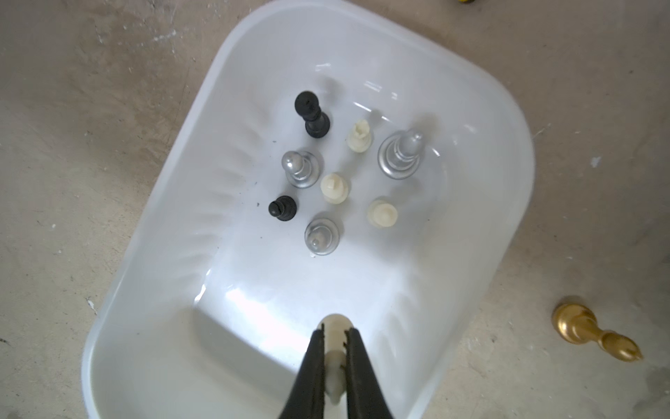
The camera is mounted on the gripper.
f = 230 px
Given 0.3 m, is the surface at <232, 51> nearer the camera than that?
yes
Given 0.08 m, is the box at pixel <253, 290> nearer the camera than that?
no
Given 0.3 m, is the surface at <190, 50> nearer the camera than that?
yes
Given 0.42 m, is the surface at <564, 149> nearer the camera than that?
yes
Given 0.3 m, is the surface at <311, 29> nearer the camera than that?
yes
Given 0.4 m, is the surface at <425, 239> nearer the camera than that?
yes
